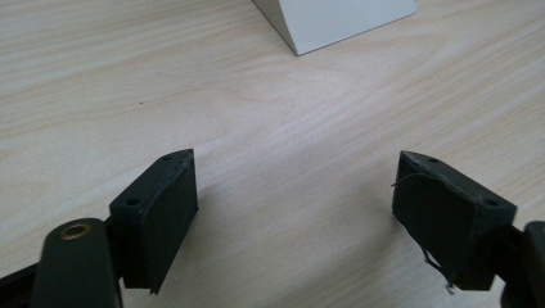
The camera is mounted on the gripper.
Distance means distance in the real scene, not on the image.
- spatial distance the spot at column 444, row 195 to the spot at column 251, row 293: 0.07 meters
- the spot at column 76, row 137 observed depth: 0.12 meters
- nearest to cam (the spot at column 444, row 195|the spot at column 450, row 154): the spot at column 444, row 195
